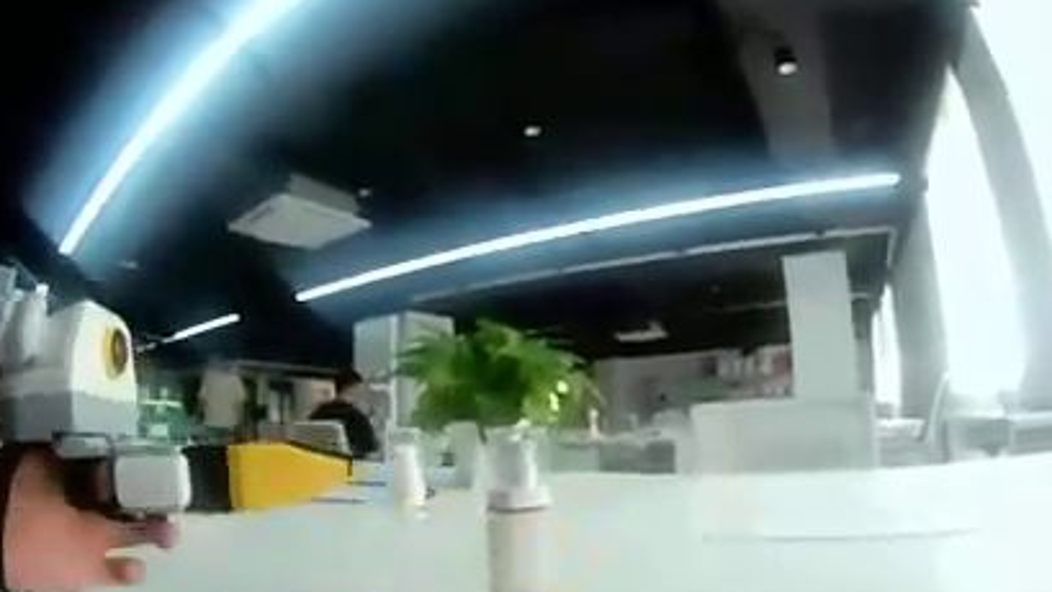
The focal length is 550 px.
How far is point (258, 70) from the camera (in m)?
2.440
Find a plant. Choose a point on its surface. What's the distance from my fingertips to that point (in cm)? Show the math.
Where the fingertips would meet: at (585, 585), depth ≈ 12.8 cm
Plant: at (492, 374), depth ≈ 95.7 cm
Forward = object depth - fingertip depth = 95.7 - 12.8 = 82.9 cm
Right of the fingertips ≈ -9.4 cm
Down from the fingertips ≈ -3.4 cm
Total distance = √(forward² + right² + down²) = √(82.9² + (-9.4)² + (-3.4)²) = 83.5 cm
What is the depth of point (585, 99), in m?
2.923
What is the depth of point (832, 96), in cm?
271.8
